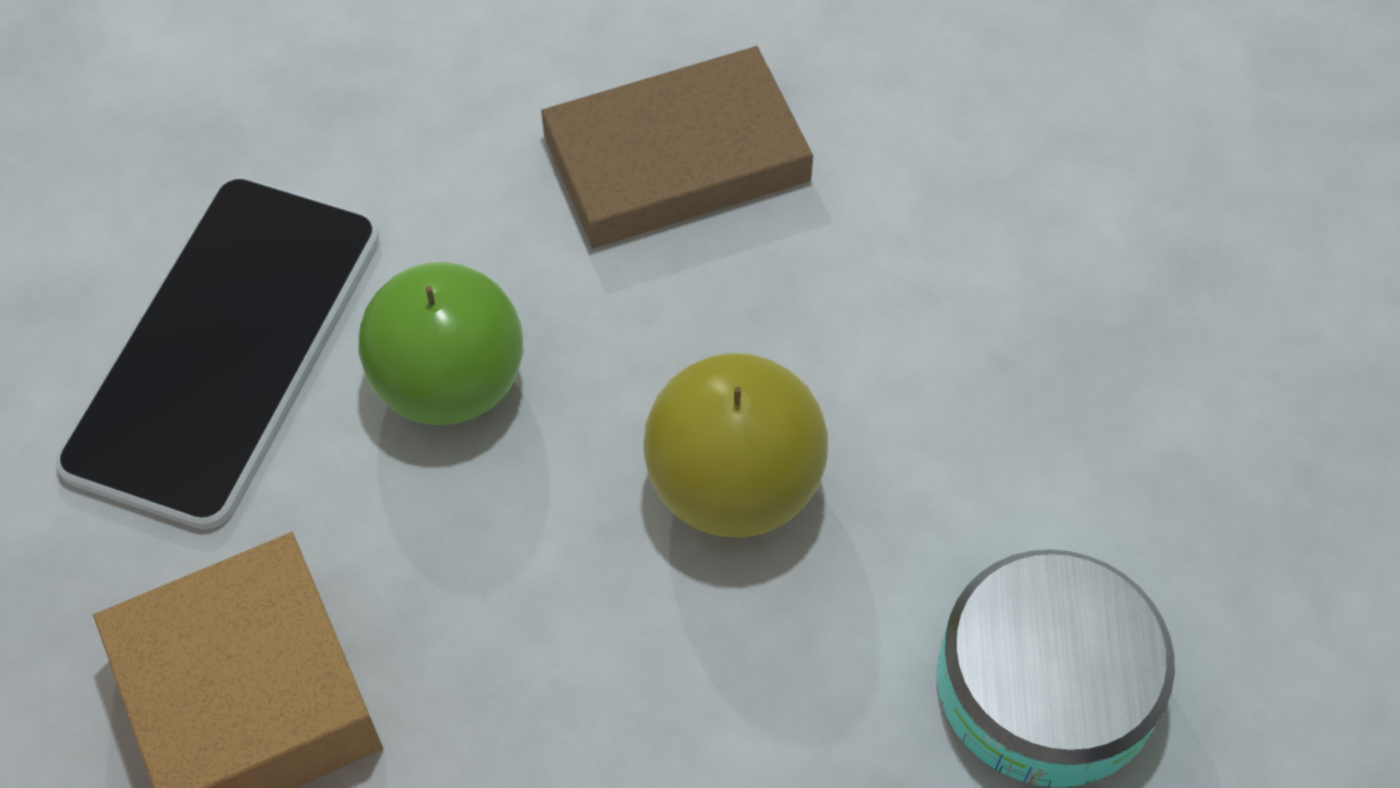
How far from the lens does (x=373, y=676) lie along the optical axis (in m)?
0.728

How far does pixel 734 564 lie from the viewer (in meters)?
0.752

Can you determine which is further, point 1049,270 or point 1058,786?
point 1049,270

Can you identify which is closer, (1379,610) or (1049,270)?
(1379,610)

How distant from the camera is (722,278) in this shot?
2.689 feet

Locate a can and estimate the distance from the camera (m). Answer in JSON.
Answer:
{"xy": [1054, 668], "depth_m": 0.692}

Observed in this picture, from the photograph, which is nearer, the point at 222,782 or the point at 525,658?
the point at 222,782

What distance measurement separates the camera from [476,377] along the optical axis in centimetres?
74.3

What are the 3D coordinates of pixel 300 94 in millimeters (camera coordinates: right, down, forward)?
(-184, -138, 870)

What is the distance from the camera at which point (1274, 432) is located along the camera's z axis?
782mm

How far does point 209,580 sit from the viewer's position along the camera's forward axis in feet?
2.324

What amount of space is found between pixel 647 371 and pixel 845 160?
14.1 cm

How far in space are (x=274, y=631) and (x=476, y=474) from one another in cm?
11.3

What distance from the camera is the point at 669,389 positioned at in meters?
0.728

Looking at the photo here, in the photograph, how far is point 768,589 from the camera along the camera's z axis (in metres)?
0.746

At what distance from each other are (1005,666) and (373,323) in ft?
0.912

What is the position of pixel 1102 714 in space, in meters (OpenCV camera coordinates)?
(0.146, 0.116, 0.684)
